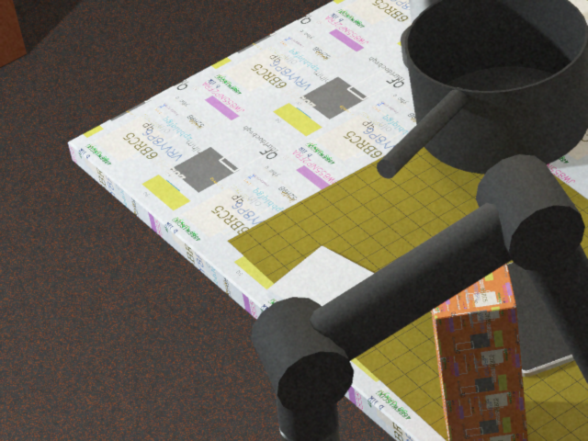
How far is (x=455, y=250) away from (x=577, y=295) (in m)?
0.115

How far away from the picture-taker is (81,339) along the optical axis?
3.263m

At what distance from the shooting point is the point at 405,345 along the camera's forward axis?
6.948 feet

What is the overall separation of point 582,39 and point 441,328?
568 millimetres

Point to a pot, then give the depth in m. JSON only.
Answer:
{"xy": [494, 62], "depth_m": 2.438}

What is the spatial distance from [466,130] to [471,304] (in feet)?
1.412

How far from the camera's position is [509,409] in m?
1.949

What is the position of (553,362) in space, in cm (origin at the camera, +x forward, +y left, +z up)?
(206.2, -25.3, -13.9)

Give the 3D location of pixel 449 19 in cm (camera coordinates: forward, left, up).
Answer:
(238.6, -17.6, 22.7)

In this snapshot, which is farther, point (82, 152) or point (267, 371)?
point (82, 152)

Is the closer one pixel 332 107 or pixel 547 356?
pixel 547 356

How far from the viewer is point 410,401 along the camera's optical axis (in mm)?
2058

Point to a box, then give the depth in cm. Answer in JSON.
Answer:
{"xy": [481, 362], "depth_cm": 190.8}

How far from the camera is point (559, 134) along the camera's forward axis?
2.287 metres

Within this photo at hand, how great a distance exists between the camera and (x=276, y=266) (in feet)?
7.331

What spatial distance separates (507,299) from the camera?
73.88 inches

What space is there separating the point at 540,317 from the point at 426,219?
207mm

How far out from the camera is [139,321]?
3277 millimetres

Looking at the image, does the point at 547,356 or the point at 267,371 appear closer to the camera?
the point at 267,371
